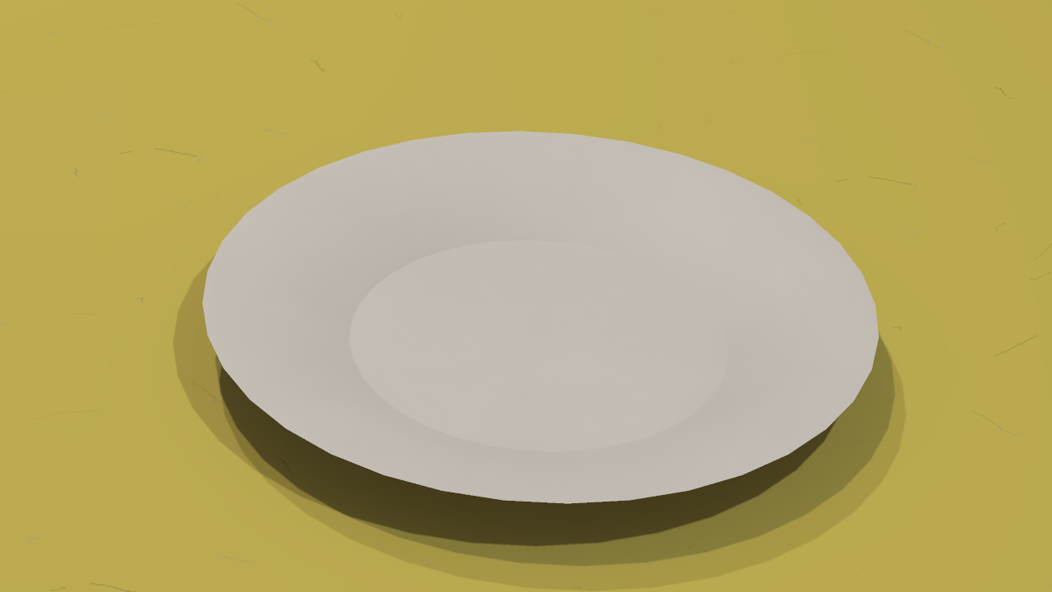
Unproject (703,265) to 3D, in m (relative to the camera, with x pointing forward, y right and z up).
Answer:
(1.035, 0.047, 0.008)

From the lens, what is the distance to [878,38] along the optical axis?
1.159 meters

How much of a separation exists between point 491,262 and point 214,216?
0.079 metres

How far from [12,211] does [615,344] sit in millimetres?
172

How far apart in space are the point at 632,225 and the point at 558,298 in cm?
3.7

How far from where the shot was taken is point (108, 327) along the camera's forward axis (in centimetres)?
101.0

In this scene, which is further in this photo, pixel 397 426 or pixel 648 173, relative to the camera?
pixel 648 173

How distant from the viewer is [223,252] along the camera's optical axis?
3.325 ft

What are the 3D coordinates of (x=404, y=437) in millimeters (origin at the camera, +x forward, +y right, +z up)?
(957, -30, -34)

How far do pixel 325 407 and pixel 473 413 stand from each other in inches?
1.56

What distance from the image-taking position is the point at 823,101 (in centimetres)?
112.6

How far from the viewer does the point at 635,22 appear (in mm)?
1160

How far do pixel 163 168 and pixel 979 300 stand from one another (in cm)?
22.6

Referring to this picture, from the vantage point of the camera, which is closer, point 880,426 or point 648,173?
point 880,426

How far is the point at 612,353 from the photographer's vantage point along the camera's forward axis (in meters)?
1.004

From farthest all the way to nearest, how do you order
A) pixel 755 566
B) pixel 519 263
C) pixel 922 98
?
pixel 922 98, pixel 519 263, pixel 755 566

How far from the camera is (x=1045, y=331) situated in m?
1.030

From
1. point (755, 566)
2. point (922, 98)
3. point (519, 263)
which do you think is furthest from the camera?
point (922, 98)

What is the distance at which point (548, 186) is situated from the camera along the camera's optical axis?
1.058 metres

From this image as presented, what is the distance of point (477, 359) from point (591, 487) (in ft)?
0.245

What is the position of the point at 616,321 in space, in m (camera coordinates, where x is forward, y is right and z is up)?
(1.016, 0.024, -0.007)

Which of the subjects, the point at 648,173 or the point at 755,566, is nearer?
the point at 755,566

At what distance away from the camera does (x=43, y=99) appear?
1.105 metres
